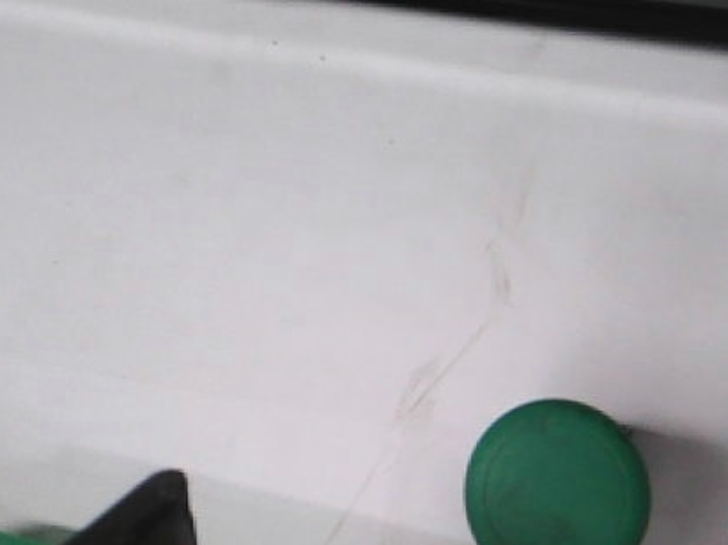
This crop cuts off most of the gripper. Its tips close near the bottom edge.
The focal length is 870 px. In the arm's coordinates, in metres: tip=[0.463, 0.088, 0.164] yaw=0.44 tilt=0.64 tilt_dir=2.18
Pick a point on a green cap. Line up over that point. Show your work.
Green cap: pixel (560, 494)
Spot straight below the gripper: (517, 526)
Offset right in the image ~ 0.009 m
Offset up in the image ~ 0.006 m
Image right, in the arm's axes = (cos(yaw), sin(yaw)) = (cos(0.44), sin(0.44)) = (0.905, 0.426)
Image up, in the arm's axes = (-sin(yaw), cos(yaw)) = (-0.426, 0.905)
Move = offset right * image right + offset up * image up = 0.009 * (0.905, 0.426) + 0.006 * (-0.426, 0.905) = (0.006, 0.009) m
Target = tip + move = (0.463, 0.088) + (0.006, 0.009) = (0.469, 0.097) m
Length of the move = sqrt(0.006**2 + 0.009**2) = 0.011 m
Lined up before moving (within 0.02 m)? 0.011 < 0.02, so yes
